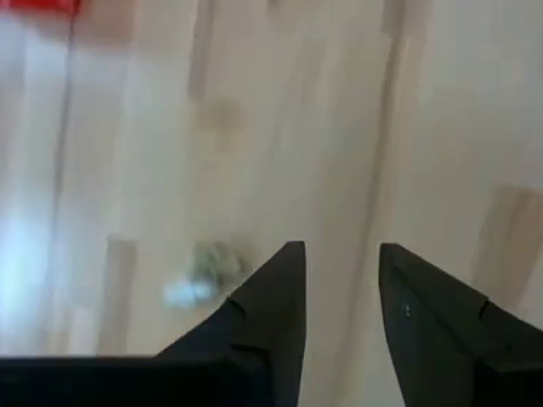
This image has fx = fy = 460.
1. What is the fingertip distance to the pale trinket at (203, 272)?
165 millimetres.
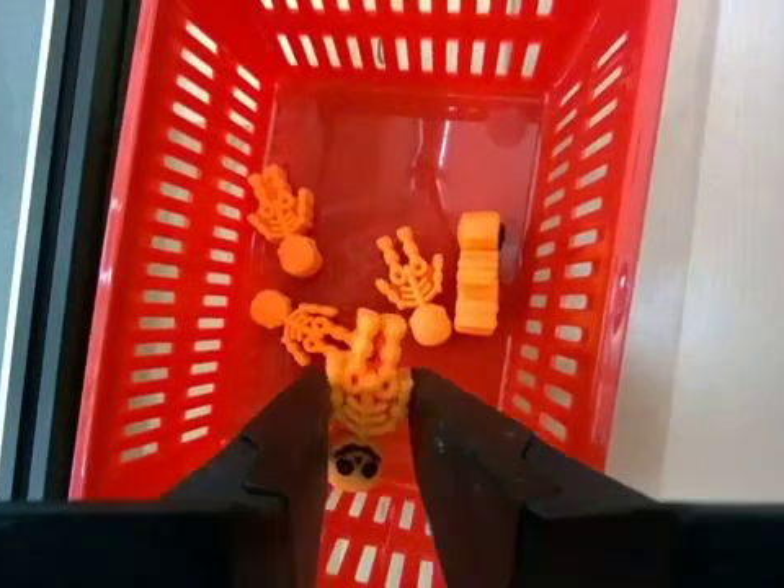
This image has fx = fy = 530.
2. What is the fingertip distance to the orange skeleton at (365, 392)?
9 millimetres.
